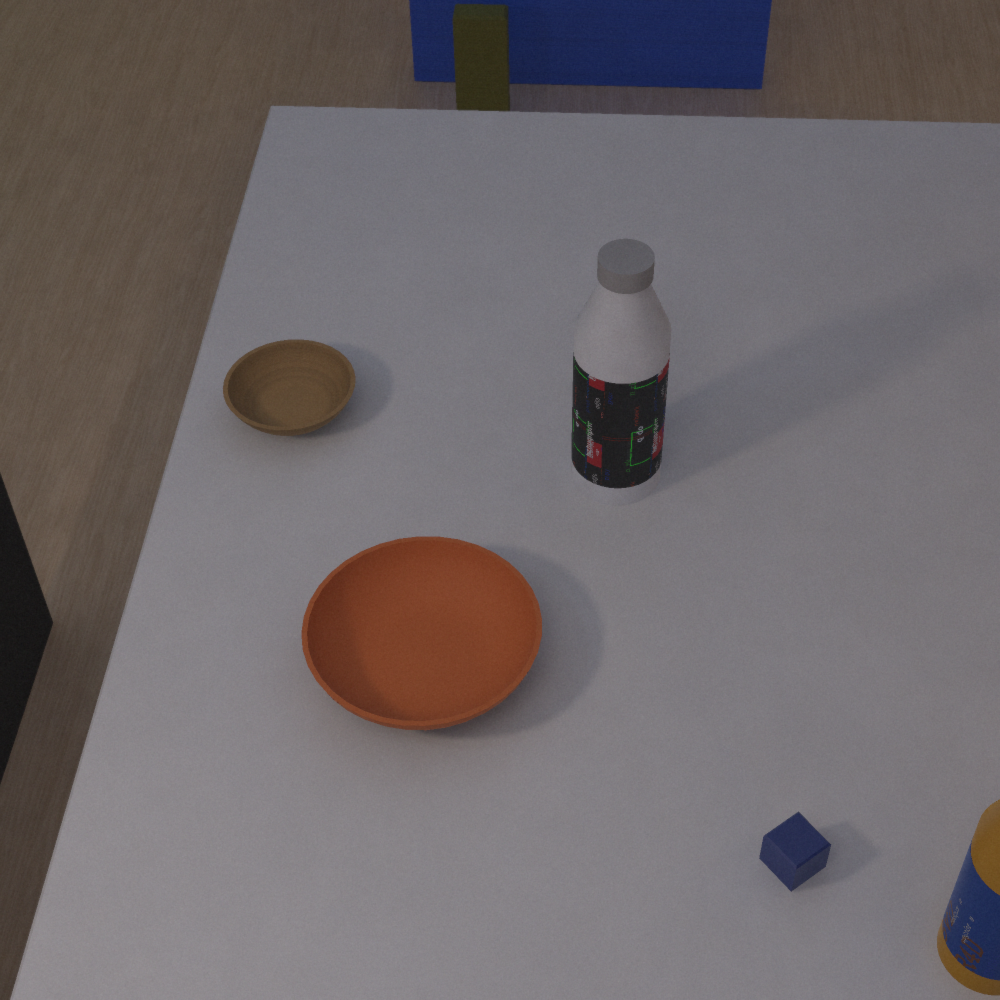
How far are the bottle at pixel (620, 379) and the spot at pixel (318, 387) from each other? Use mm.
229 millimetres
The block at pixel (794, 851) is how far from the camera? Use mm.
772 millimetres
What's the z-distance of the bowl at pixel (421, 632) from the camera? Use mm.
889 millimetres
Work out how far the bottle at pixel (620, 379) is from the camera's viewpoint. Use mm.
882 millimetres
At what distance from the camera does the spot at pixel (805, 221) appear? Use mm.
1136 millimetres
